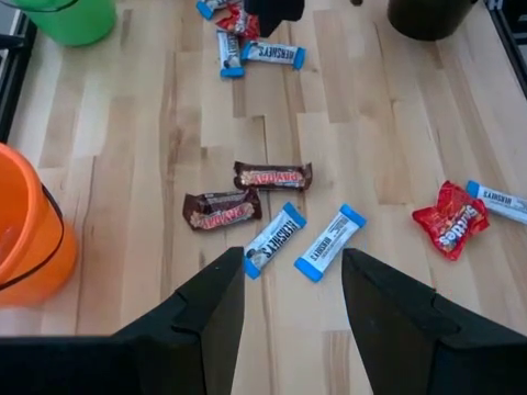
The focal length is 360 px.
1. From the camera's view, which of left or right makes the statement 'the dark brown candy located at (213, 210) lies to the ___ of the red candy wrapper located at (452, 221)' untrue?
Right.
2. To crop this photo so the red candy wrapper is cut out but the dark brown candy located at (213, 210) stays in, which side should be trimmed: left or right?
Right.
